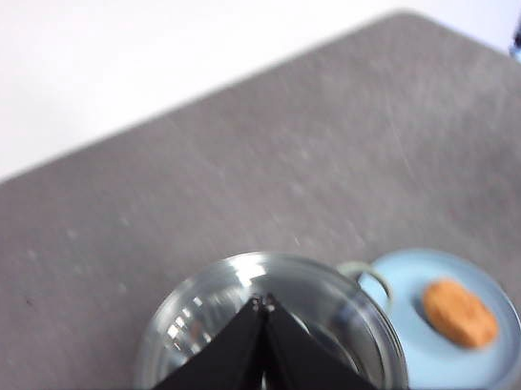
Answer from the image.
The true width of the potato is 6.5 centimetres.
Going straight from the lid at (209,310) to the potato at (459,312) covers 29.6 centimetres.
